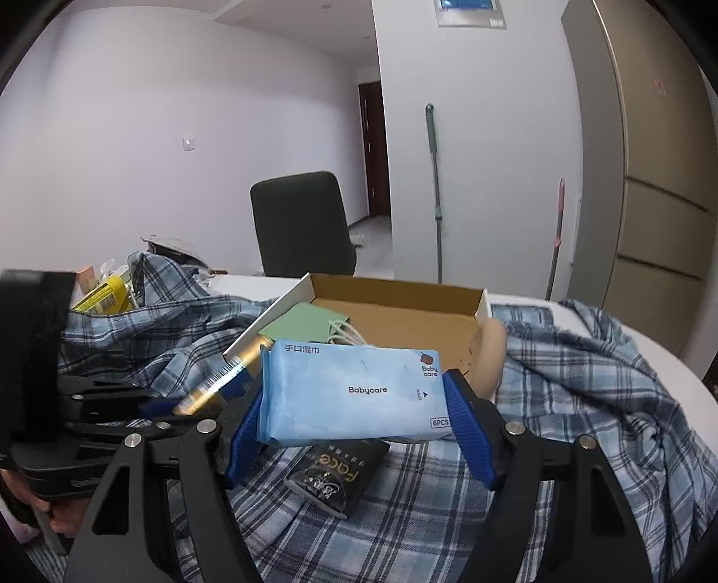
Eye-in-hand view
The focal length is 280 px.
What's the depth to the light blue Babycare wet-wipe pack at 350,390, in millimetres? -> About 95 millimetres
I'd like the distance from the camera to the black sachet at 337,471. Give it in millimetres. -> About 158 millimetres
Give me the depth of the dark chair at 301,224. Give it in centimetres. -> About 103.7 centimetres
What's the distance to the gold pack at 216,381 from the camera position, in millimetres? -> About 157 millimetres
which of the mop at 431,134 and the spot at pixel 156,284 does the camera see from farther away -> The mop at 431,134
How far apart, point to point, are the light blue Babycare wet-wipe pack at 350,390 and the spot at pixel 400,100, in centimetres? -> About 139.0 centimetres
